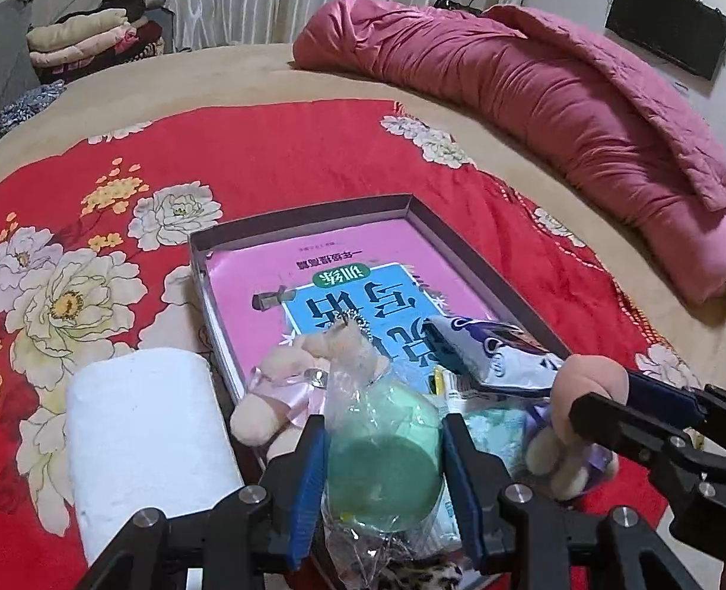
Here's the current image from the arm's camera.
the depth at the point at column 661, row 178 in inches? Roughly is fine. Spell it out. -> Sixteen inches
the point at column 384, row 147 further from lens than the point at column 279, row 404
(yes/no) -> Yes
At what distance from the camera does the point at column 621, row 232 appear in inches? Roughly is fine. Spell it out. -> Nineteen inches
